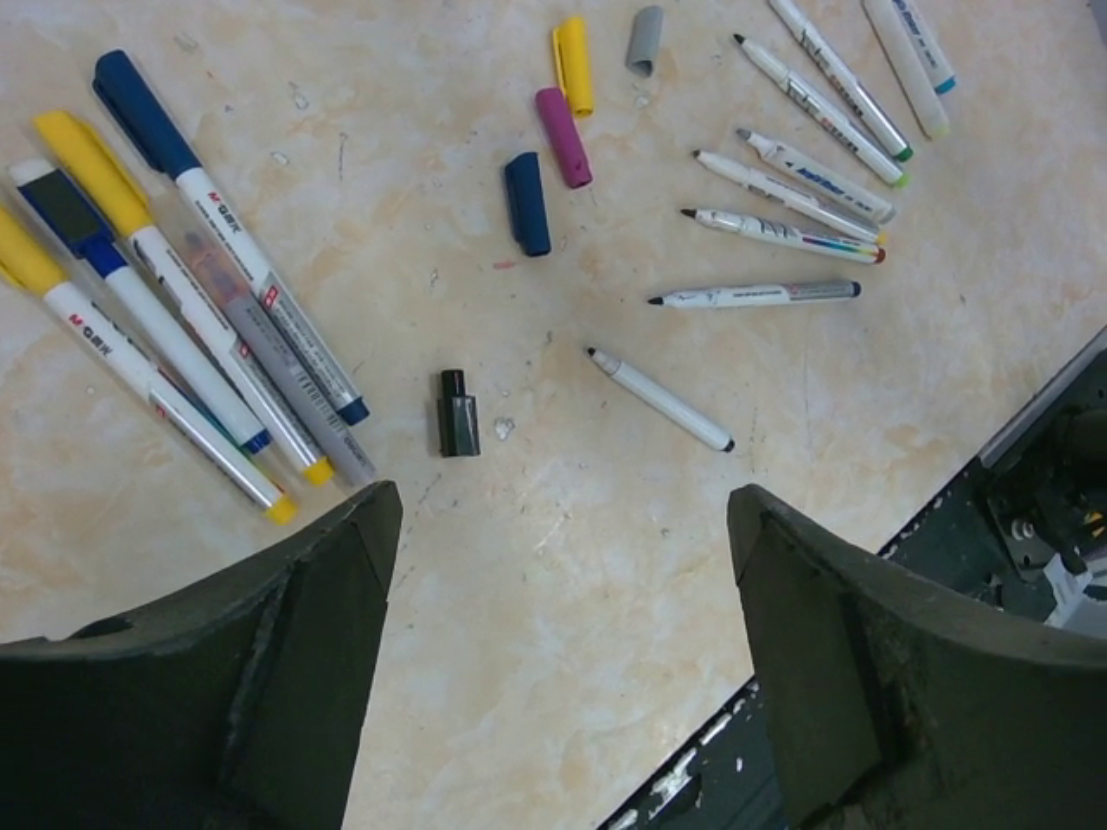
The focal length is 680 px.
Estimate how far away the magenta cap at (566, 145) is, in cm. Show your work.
Actual span ~ 4.3 cm
Endpoints: (545, 88), (581, 185)
Apparent span = sqrt((581 - 545)**2 + (185 - 88)**2) = 103 px
Distance from the camera = focal length * actual span / apparent span = 680 * 4.3 / 103 = 28.4 cm
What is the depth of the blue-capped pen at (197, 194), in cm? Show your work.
Actual span ~ 14.0 cm
Endpoints: (101, 59), (359, 421)
Apparent span = sqrt((359 - 101)**2 + (421 - 59)**2) = 445 px
Distance from the camera = focal length * actual span / apparent span = 680 * 14.0 / 445 = 21.4 cm
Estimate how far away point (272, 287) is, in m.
0.229
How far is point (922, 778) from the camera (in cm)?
6.9
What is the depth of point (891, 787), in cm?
7.5
